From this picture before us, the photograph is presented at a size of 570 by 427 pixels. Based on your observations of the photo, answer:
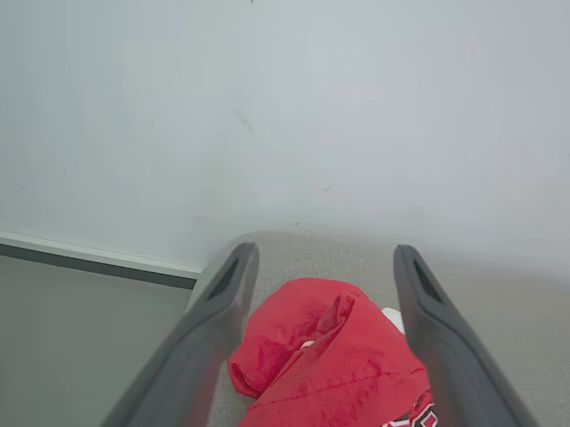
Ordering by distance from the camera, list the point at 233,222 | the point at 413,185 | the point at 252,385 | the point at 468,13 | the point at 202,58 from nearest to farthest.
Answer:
the point at 252,385
the point at 468,13
the point at 202,58
the point at 413,185
the point at 233,222

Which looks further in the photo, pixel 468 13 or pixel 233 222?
pixel 233 222

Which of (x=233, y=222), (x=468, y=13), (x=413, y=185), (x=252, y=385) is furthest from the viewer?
(x=233, y=222)

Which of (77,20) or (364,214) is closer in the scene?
(77,20)

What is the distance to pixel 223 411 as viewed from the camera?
12.05 inches

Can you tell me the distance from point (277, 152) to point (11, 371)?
56.7 cm

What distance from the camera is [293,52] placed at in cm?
46.1

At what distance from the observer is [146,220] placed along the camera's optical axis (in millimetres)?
671

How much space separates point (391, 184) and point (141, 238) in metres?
0.482

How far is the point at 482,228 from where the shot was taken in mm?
609

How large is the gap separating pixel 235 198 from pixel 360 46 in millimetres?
316

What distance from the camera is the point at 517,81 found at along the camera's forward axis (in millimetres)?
444

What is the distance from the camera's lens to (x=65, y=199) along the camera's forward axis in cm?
65.2

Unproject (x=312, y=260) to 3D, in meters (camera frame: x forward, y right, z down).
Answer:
(0.475, 0.038, 0.064)

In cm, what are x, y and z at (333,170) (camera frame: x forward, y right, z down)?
(56.7, 7.9, -7.0)

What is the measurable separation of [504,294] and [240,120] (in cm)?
49.0

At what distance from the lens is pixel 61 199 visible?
655mm

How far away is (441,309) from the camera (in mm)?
77

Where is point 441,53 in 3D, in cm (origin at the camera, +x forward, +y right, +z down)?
(43.8, 20.3, -21.0)

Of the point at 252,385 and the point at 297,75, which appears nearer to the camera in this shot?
the point at 252,385

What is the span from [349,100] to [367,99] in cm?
2.6

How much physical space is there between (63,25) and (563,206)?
811 mm

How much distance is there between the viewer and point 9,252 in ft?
2.437
